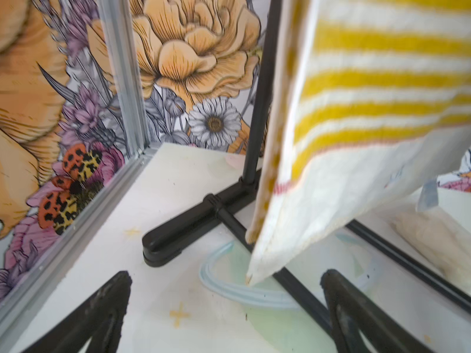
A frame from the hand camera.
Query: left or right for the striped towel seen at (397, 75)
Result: It's right for the striped towel.
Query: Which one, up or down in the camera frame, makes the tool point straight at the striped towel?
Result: Up from the camera's view.
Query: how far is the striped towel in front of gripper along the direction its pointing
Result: The striped towel is 0.060 meters ahead.
